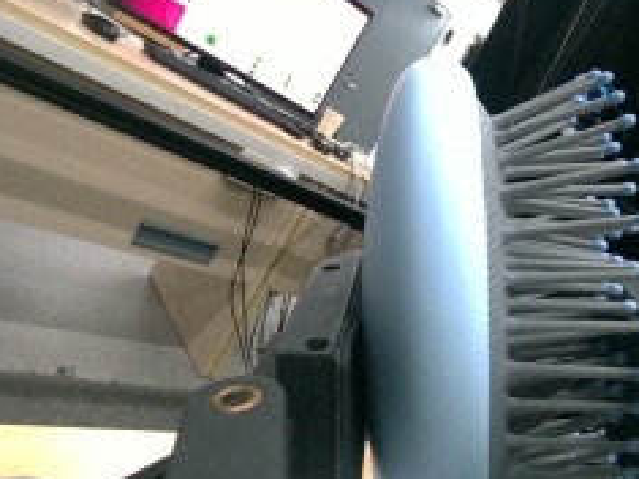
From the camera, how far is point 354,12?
That's 174.2 centimetres.

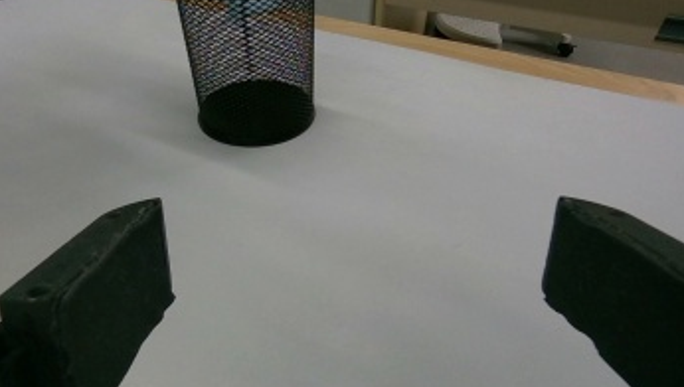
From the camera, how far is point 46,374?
That's 6.1 centimetres.

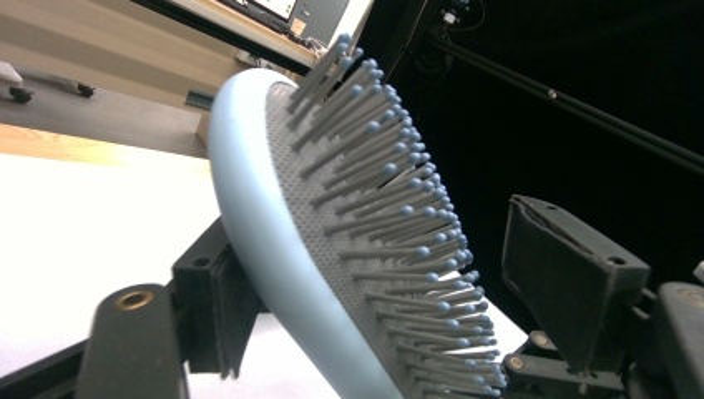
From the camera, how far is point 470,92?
That's 139.7 centimetres.

